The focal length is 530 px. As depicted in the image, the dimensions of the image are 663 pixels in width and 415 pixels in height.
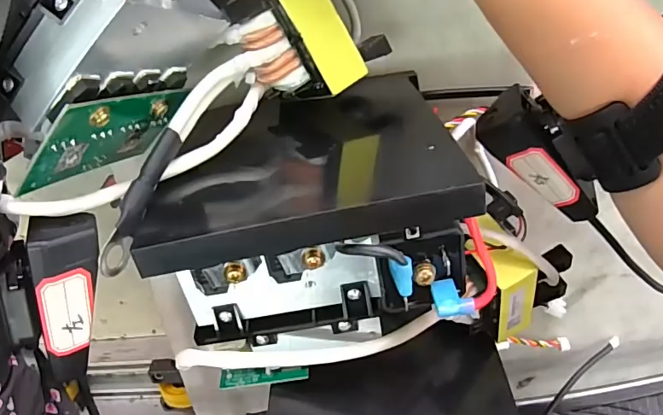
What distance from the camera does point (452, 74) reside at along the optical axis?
11.93 inches

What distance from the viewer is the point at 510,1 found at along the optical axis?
16.7cm

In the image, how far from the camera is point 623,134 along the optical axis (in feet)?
0.579

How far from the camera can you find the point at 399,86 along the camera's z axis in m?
0.297

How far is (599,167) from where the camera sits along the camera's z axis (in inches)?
7.51

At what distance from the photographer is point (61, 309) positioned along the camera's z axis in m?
0.185

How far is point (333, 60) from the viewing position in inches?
9.55
